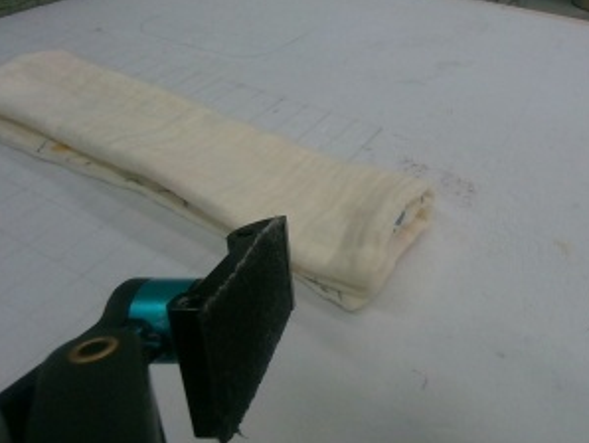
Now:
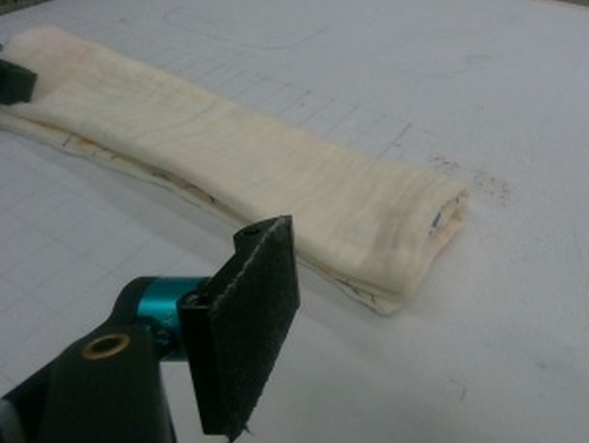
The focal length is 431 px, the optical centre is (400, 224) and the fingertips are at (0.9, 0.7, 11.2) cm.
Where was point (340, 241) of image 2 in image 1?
[309, 240]
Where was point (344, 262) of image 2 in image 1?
[313, 260]
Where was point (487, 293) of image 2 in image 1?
[450, 288]
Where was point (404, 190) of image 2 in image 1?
[371, 191]
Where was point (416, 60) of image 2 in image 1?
[388, 67]
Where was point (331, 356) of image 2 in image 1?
[299, 351]
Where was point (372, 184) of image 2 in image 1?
[341, 186]
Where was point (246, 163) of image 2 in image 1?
[218, 167]
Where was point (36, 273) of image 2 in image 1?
[6, 278]
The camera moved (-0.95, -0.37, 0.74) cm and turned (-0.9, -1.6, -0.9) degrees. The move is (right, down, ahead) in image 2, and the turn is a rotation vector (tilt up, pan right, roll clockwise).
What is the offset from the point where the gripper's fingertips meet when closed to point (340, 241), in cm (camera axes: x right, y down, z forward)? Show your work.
Match in image 1: (309, 240)
Lens distortion: small
Corrected for the turn = (309, 240) rotated by (0.9, 1.6, 0.9) degrees = (321, 232)
Disparity in x = 321 - 340 = -19 px
Pixels from centre = 321 - 400 = -79 px
Depth = (focal length · move right - pixels from centre · move ahead) / disparity = (431 · (-0.95) - (-79) · 0.74) / (-19) = (-409.45 - (-58.46)) / (-19) = -350.99 / (-19) = 18.5 cm
Right of the camera = (x - centre x) · depth / focal length = (340 - 400) · 18.5 / 431 = -2.6 cm
Down from the camera = (y - centre y) · depth / focal length = (241 - 224) · 18.5 / 431 = 0.7 cm
Offset = (right, down, depth) - fingertips = (-2.6, 0.7, 18.5) - (0.9, 0.7, 11.2) = (-3.5, 0.0, 7.3) cm
If I closed now, would that point be between the fingertips? no
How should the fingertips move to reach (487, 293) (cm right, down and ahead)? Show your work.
Match in image 1: (450, 288)
Lens distortion: small
Corrected for the turn = (450, 288) rotated by (0.9, 1.6, 0.9) degrees = (461, 282)
Disparity in x = 461 - 487 = -26 px
Pixels from centre = 461 - 400 = 61 px
Depth = (focal length · move right - pixels from centre · move ahead) / disparity = (431 · (-0.95) - 61 · 0.74) / (-26) = (-409.45 - 45.14) / (-26) = -454.59 / (-26) = 17.5 cm
Right of the camera = (x - centre x) · depth / focal length = (487 - 400) · 17.5 / 431 = 3.5 cm
Down from the camera = (y - centre y) · depth / focal length = (293 - 224) · 17.5 / 431 = 2.8 cm
Offset = (right, down, depth) - fingertips = (3.5, 2.8, 17.5) - (0.9, 0.7, 11.2) = (2.6, 2.1, 6.3) cm
If I closed now, would that point be between the fingertips? no
